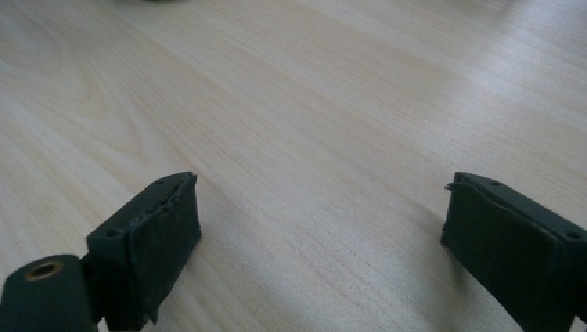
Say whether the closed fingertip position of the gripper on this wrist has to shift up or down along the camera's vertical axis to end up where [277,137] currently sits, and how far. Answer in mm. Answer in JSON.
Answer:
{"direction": "up", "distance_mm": 18}

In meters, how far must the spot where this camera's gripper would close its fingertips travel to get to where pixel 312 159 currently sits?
0.01

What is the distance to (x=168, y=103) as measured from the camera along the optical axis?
13.7 cm

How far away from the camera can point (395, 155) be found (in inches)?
4.78

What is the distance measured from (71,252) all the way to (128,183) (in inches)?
1.13

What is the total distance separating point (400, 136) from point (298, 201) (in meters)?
0.05

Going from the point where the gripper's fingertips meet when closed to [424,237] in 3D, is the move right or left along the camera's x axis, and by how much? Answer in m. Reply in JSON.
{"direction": "right", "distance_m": 0.036}

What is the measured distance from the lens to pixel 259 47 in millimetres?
159

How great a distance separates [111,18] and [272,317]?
0.605 ft

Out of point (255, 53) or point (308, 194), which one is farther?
point (255, 53)

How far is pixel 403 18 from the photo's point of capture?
0.571ft

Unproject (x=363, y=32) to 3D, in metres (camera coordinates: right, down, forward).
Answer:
(0.039, -0.074, 0.167)

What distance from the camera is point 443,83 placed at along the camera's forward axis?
0.474 ft

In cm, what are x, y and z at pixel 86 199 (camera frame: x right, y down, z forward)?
(-7.6, 1.3, 11.0)

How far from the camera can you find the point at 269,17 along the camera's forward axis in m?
0.17

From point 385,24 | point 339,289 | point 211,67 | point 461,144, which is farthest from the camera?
point 385,24

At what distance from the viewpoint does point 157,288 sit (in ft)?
0.22

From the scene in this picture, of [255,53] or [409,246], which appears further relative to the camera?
[255,53]

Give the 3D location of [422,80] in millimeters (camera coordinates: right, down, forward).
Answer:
(63, -41, 145)

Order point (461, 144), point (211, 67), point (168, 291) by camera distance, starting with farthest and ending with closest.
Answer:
point (211, 67) → point (461, 144) → point (168, 291)

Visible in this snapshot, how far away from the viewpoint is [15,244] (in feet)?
0.33

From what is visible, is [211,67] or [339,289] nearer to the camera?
[339,289]

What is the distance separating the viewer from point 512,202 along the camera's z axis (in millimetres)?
63

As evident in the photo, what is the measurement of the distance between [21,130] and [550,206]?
0.21 m

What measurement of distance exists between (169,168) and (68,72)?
0.08 metres

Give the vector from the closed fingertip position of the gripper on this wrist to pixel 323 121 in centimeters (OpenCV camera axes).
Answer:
(0.4, -2.6, 1.9)

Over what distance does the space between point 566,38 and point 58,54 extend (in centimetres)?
27.3
